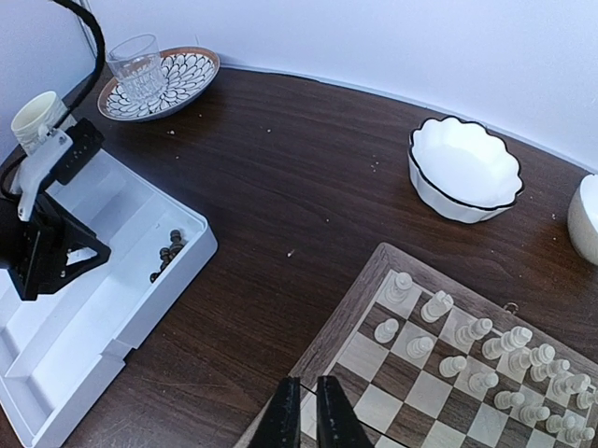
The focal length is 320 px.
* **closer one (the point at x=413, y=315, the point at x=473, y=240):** the point at x=413, y=315
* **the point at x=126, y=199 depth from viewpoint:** 13.3 inches
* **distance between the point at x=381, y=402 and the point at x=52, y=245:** 11.0 inches
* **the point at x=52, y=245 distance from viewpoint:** 7.7 inches
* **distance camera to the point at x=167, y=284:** 10.0 inches
